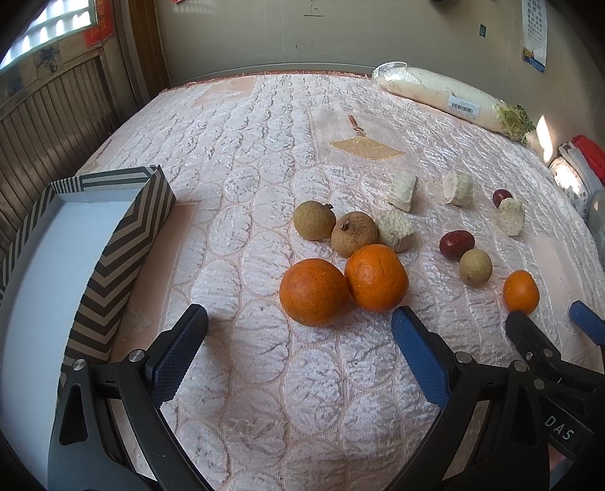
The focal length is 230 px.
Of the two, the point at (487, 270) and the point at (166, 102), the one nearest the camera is the point at (487, 270).
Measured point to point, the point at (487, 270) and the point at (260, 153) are 21 cm apart.
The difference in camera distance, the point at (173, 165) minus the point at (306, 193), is 3 cm.
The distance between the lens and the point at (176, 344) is 8 cm.
